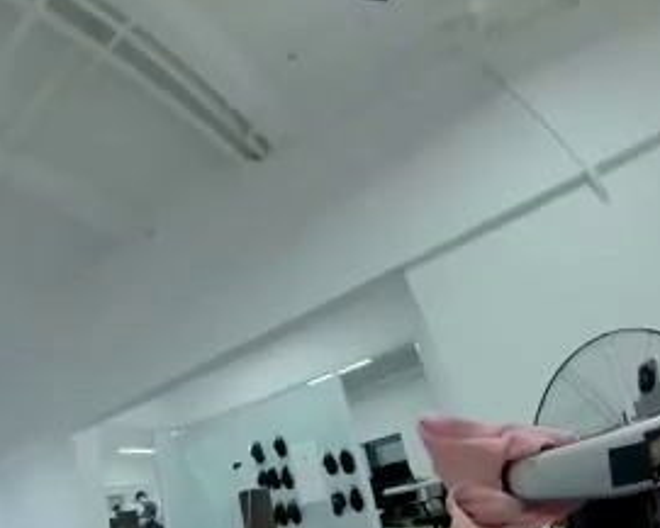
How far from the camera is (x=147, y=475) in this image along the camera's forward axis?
144.87 inches

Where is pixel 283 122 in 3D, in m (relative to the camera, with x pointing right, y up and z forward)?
(-0.273, 0.959, 2.522)

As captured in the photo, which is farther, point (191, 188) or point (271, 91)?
point (191, 188)

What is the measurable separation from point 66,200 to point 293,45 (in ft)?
6.27

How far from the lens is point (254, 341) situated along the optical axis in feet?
7.04

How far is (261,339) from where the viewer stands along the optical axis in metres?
2.16

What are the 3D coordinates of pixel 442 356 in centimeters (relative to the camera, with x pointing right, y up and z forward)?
(52.9, -40.5, 172.6)

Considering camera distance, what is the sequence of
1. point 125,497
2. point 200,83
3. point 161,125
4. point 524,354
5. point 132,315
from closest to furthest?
point 524,354 < point 200,83 < point 161,125 < point 132,315 < point 125,497

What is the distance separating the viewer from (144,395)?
2.36 m

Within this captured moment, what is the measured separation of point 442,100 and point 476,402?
164.2 centimetres

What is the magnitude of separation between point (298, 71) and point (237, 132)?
535mm

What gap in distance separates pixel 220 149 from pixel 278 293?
1.24 meters

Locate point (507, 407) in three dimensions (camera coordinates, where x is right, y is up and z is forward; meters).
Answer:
(0.793, -0.567, 1.534)

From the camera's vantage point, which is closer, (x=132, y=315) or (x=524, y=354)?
(x=524, y=354)

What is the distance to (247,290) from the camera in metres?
2.26

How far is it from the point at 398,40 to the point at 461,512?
2658 millimetres

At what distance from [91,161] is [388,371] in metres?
3.50

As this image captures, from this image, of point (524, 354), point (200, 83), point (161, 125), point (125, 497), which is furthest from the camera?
point (125, 497)

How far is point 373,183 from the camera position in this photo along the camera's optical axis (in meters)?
2.18

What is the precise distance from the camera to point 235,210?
2554 millimetres

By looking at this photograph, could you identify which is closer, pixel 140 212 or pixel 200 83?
pixel 200 83

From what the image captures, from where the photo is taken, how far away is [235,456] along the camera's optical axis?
385.7 centimetres

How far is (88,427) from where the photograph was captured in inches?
107.28
